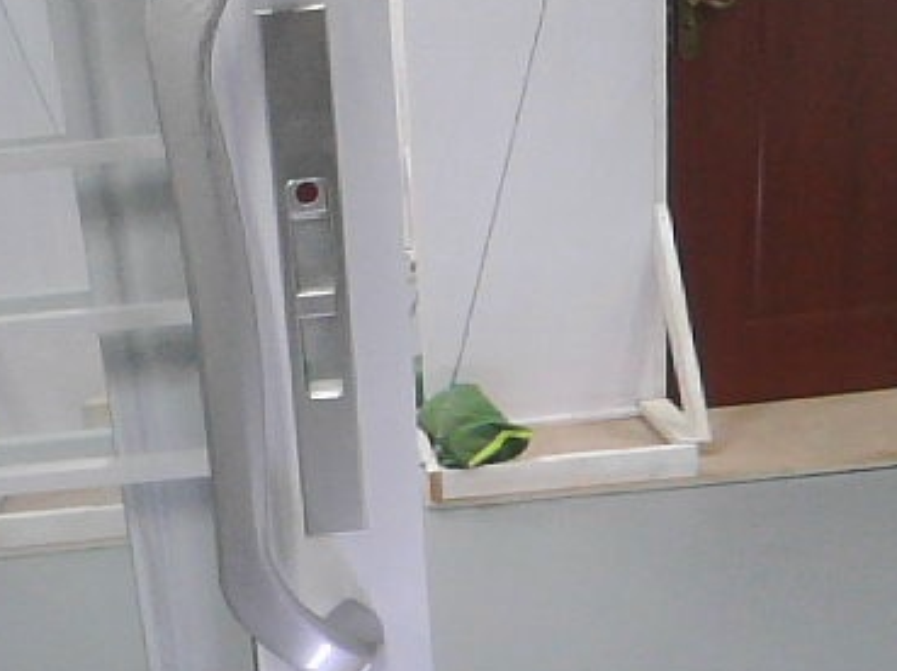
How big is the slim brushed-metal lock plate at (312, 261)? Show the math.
Physical span ≈ 22.1 cm
Endpoints: (292, 10), (334, 533)
Span in pixels = √((334 - 292)² + (533 - 10)²) = 525 px
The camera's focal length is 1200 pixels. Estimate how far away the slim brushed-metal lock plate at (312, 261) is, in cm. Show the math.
Depth = focal length × physical span / span in pixels = 1200 × 22.1 / 525 = 50.5 cm
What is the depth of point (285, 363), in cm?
49.7
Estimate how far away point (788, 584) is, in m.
2.257
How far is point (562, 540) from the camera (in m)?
2.576
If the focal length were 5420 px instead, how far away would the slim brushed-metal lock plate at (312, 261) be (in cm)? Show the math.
Depth = focal length × physical span / span in pixels = 5420 × 22.1 / 525 = 228.2 cm
